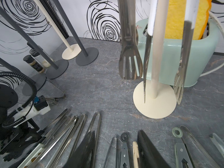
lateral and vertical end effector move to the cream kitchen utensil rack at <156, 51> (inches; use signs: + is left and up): (-3.1, 1.8)
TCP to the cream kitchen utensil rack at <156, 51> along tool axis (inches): 5.2
